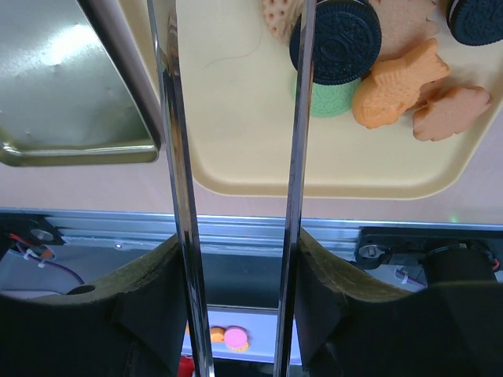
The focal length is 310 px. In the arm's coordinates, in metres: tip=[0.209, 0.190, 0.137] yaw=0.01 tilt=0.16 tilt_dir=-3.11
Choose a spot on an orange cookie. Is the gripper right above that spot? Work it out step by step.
Orange cookie: at (449, 115)
Spot straight below the gripper: (268, 99)
Offset right in the image ≈ 0.115 m
Offset up in the image ≈ 0.007 m, after correcting for the viewing angle (in raw pixels, the point is below the landing spot)
Image right, in the arm's axes = (cos(yaw), sin(yaw)) = (cos(0.01), sin(0.01)) = (1.000, 0.010)
Image up, in the arm's axes = (-sin(yaw), cos(yaw)) = (-0.010, 1.000)
Move = offset right × image right + offset up × image up = 0.115 × (1.000, 0.010) + 0.007 × (-0.010, 1.000) = (0.115, 0.008) m
Goal = tip + move = (0.209, 0.190) + (0.115, 0.008) = (0.324, 0.198) m
Distance to move = √(0.115² + 0.008²) = 0.115 m
Lined up (within 0.02 m)? 0.115 ≥ 0.02, so no
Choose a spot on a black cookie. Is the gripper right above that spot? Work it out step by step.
Black cookie: at (348, 38)
Spot straight below the gripper: (268, 99)
Offset right in the image ≈ 0.042 m
Offset up in the image ≈ 0.056 m
Image right, in the arm's axes = (cos(yaw), sin(yaw)) = (cos(0.01), sin(0.01)) = (1.000, 0.010)
Image up, in the arm's axes = (-sin(yaw), cos(yaw)) = (-0.010, 1.000)
Move = offset right × image right + offset up × image up = 0.042 × (1.000, 0.010) + 0.056 × (-0.010, 1.000) = (0.041, 0.056) m
Goal = tip + move = (0.209, 0.190) + (0.041, 0.056) = (0.250, 0.246) m
Distance to move = √(0.041² + 0.056²) = 0.069 m
Lined up (within 0.02 m)? 0.069 ≥ 0.02, so no
